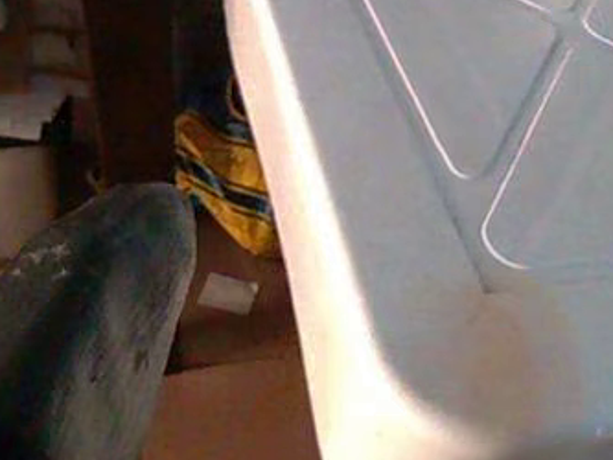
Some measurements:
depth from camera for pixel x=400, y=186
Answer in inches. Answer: I'd estimate 6.5 inches.
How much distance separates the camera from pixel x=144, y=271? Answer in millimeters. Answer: Its depth is about 88 millimeters.
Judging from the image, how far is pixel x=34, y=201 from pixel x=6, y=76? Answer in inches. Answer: Best guess: 5.9 inches.
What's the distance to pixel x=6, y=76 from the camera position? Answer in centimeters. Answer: Maybe 84.4 centimeters.
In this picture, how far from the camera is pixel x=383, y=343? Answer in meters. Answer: That's 0.140 meters.
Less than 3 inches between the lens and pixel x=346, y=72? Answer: no
